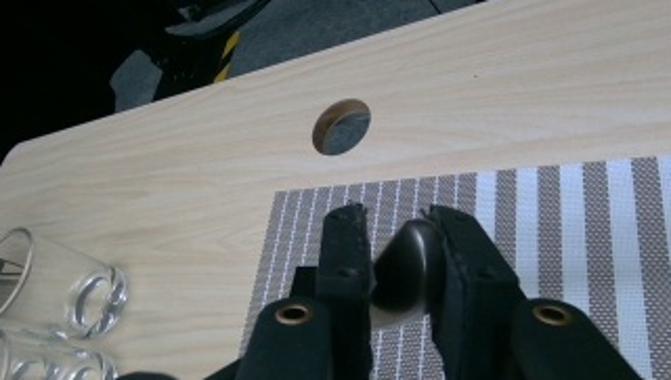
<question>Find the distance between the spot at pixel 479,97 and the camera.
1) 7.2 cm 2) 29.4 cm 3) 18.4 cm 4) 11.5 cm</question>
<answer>2) 29.4 cm</answer>
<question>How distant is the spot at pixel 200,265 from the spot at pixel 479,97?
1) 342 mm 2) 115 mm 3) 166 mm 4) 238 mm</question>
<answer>4) 238 mm</answer>
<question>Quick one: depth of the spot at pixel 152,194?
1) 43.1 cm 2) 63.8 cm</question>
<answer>1) 43.1 cm</answer>
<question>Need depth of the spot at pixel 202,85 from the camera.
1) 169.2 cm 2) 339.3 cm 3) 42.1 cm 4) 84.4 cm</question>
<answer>1) 169.2 cm</answer>
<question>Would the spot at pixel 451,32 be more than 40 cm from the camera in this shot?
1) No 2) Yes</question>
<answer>1) No</answer>
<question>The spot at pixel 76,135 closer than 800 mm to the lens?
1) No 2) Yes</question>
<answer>2) Yes</answer>
